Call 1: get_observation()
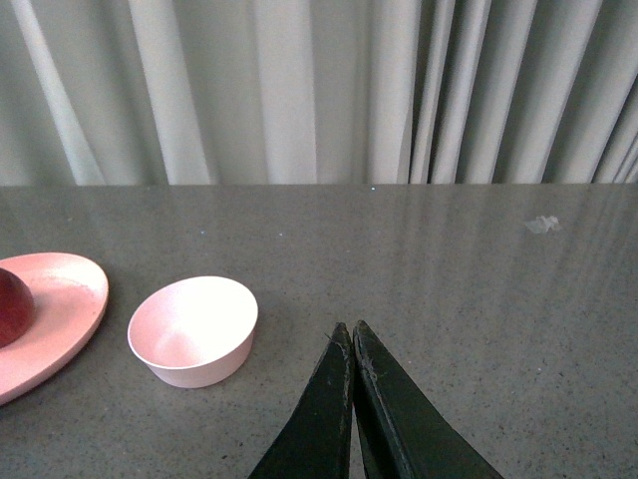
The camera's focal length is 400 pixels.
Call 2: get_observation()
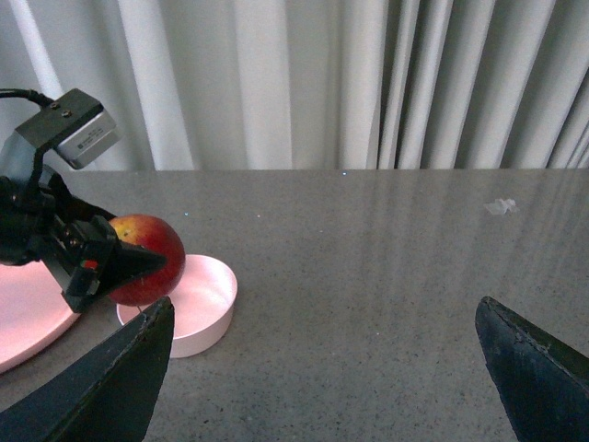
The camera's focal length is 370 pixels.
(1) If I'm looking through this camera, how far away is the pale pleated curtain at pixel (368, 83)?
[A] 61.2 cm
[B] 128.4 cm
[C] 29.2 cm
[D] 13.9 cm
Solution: [A] 61.2 cm
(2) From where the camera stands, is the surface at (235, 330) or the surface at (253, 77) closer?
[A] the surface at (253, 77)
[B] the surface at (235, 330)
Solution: [B] the surface at (235, 330)
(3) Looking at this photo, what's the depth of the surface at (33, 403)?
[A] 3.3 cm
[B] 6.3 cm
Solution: [B] 6.3 cm
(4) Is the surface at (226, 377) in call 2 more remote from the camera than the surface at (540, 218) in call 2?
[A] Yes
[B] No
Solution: [B] No
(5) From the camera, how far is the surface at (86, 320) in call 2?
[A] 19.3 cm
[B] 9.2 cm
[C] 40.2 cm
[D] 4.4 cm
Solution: [C] 40.2 cm
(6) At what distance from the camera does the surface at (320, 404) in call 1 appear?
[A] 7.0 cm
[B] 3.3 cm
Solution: [A] 7.0 cm
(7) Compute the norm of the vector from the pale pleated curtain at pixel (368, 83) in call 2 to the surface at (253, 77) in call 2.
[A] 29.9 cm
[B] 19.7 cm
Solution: [B] 19.7 cm
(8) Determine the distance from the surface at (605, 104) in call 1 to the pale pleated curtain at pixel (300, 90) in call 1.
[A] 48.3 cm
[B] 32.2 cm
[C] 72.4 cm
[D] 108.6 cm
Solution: [A] 48.3 cm
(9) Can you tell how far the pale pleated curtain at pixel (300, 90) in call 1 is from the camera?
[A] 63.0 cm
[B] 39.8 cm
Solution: [A] 63.0 cm
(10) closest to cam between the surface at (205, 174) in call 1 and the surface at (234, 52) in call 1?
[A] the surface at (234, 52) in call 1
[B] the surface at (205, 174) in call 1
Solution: [A] the surface at (234, 52) in call 1
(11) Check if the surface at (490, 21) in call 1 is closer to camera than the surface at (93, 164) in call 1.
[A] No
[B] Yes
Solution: [B] Yes
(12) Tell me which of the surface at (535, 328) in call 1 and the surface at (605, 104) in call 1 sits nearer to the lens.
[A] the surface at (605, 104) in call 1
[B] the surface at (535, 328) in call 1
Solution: [B] the surface at (535, 328) in call 1
